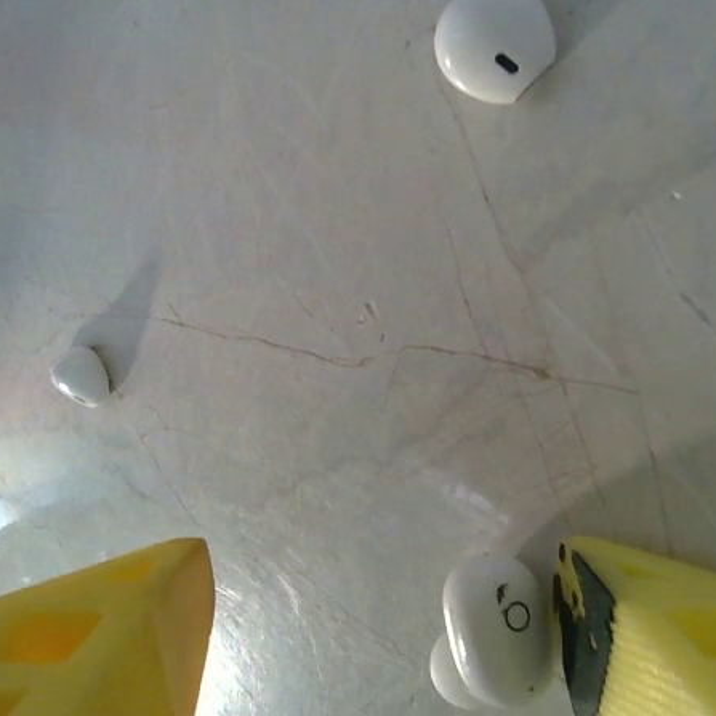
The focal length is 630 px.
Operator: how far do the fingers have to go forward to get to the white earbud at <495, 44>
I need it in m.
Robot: Roughly 0.025 meters.
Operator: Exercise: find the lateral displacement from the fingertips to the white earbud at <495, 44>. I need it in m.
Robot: Right: 0.015 meters.
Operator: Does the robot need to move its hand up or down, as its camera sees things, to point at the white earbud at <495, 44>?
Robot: Up.
